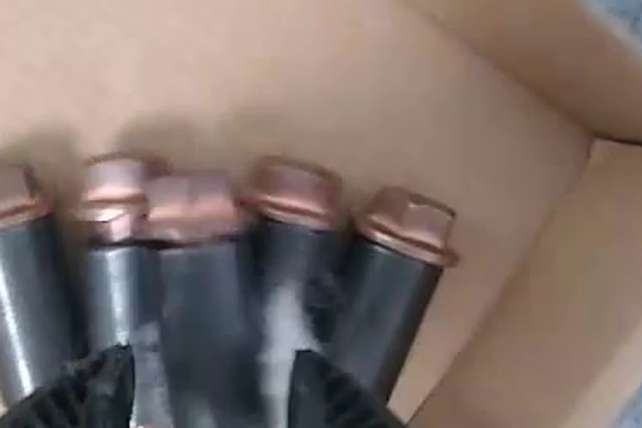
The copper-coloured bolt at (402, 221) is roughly 1.7 centimetres across.
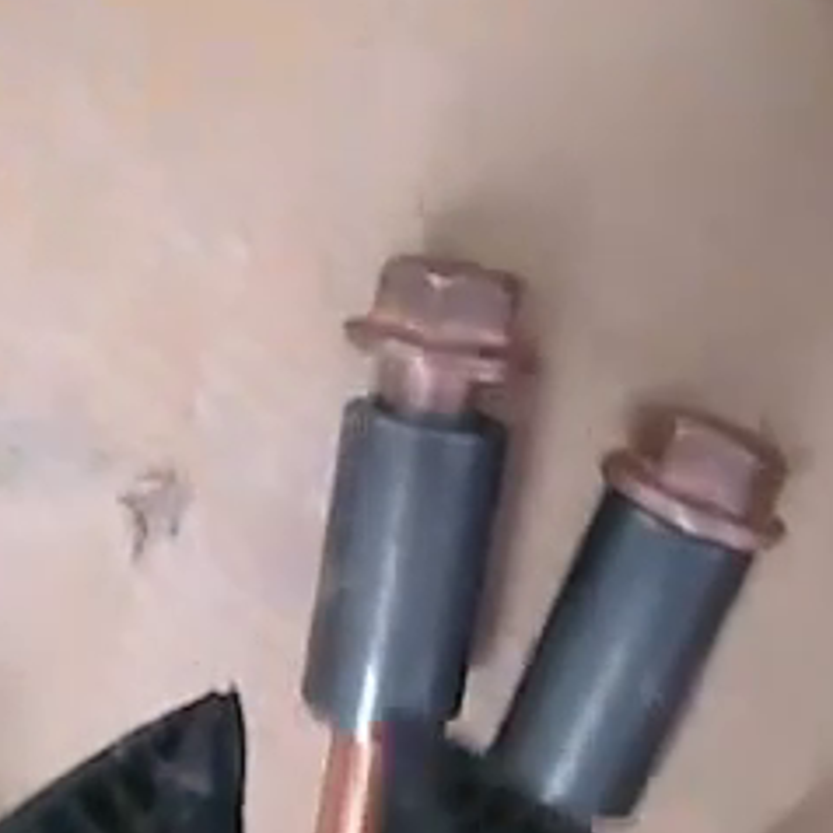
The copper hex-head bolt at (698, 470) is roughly 1.2 centimetres across.
